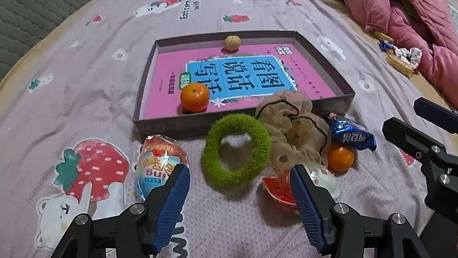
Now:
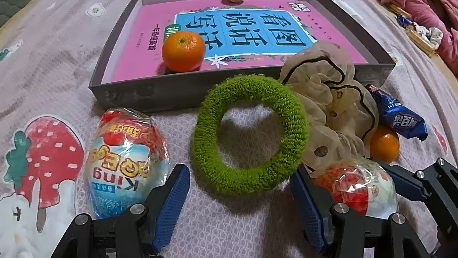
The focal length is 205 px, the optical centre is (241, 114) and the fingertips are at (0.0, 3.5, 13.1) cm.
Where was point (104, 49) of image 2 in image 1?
[137, 93]
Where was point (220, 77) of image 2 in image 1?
[219, 116]
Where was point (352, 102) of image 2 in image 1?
[310, 127]
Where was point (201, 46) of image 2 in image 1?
[207, 94]
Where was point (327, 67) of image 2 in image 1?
[286, 105]
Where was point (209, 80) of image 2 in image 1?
[212, 117]
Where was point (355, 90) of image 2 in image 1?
[308, 119]
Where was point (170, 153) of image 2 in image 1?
[189, 164]
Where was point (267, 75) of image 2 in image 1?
[246, 114]
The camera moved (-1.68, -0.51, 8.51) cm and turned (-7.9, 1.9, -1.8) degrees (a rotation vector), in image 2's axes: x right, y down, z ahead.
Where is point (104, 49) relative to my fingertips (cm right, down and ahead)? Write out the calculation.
In image 1: (137, 93)
Lens distortion: too large to triangulate
Depth by eye ≈ 15.1 cm
Right of the camera ≈ -12.7 cm
Down from the camera ≈ -6.0 cm
Offset = (right, down, depth) − fingertips = (-12.7, -6.0, 15.1) − (0.0, 3.5, 13.1) = (-12.7, -9.5, 2.0) cm
Between the fingers? no
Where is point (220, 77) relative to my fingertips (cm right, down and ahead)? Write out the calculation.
In image 1: (219, 116)
Lens distortion: too large to triangulate
Depth by eye ≈ 14.5 cm
Right of the camera = (x − centre x) × depth ÷ focal length = (220 − 241) × 14.5 ÷ 205 = -1.5 cm
Down from the camera = (y − centre y) × depth ÷ focal length = (77 − 114) × 14.5 ÷ 205 = -2.6 cm
Offset = (right, down, depth) − fingertips = (-1.5, -2.6, 14.5) − (0.0, 3.5, 13.1) = (-1.5, -6.1, 1.4) cm
Between the fingers? no
